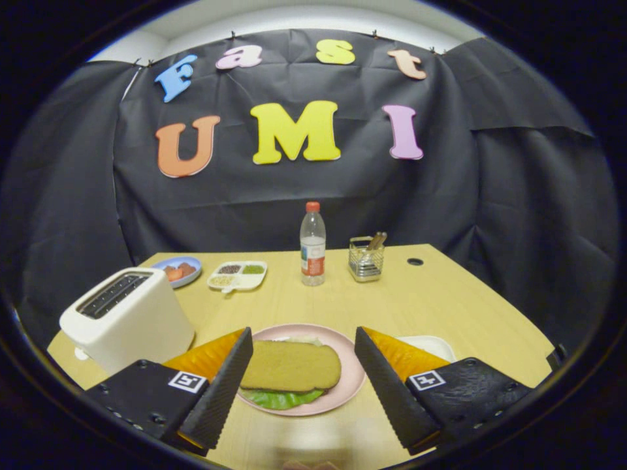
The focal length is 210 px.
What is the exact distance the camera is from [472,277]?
48.2 centimetres

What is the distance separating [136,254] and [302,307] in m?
0.93

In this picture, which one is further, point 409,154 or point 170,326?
point 409,154

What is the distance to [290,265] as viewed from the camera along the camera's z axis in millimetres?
679

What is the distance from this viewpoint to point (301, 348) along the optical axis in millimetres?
267

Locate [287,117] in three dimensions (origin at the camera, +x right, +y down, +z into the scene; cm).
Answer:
(-10.8, -56.7, 74.9)

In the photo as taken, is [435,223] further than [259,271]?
Yes

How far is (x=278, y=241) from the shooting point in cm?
89.1

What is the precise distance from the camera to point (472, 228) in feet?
2.77

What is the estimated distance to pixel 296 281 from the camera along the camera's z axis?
0.57 metres

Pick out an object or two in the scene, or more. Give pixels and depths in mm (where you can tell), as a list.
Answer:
- pink plate [351,372]: 242 mm
- white divided dish [238,275]: 566 mm
- white toaster [128,317]
- white tray [432,344]: 273 mm
- red cap [312,207]: 488 mm

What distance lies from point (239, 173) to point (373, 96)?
0.72 meters

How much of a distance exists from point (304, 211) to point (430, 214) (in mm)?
596

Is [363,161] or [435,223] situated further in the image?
[435,223]

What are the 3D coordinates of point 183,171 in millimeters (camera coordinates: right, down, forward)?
(-568, -325, 752)

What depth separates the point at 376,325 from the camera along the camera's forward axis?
375mm

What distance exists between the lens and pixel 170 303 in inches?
10.43

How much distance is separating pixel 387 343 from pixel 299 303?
37.8cm
